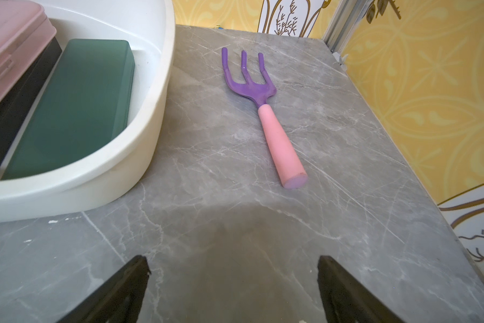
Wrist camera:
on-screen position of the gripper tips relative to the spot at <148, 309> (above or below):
Above.
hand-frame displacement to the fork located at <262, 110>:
Right 1.6 inches, up 1.5 inches, forward 6.7 inches.
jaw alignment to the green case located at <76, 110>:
Left 5.6 inches, up 2.0 inches.
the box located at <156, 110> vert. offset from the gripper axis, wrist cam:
Up 2.4 inches.
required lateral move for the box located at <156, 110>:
Left.
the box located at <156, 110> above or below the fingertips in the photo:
Above.
